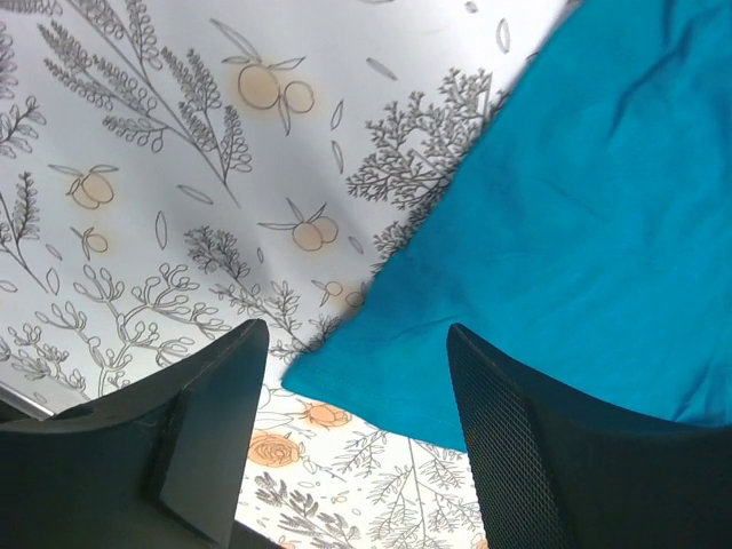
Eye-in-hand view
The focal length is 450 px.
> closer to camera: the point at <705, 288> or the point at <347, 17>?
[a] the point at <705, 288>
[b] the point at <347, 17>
[b]
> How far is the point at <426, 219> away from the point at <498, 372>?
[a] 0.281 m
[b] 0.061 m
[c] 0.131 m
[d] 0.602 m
[b]
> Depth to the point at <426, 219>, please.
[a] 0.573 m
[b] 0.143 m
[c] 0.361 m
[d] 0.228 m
[b]
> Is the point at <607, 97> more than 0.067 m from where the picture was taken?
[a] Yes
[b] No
[a]
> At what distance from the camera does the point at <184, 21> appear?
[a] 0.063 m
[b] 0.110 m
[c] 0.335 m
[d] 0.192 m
[b]
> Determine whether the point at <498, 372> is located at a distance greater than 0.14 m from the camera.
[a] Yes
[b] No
[b]
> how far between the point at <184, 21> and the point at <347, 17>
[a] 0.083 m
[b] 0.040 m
[b]
